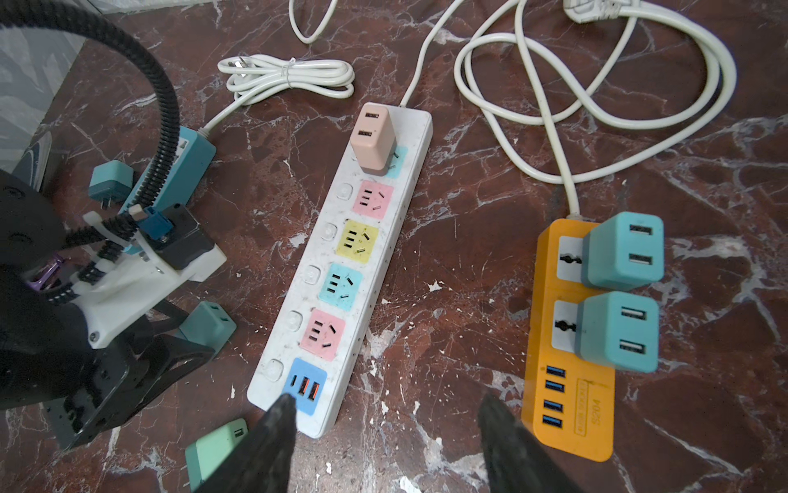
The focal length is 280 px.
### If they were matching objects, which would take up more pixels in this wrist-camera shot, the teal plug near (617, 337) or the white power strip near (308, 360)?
the teal plug

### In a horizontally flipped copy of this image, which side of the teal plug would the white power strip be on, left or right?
right

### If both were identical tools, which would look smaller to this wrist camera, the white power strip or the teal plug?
the white power strip

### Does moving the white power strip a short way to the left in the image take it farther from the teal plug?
yes

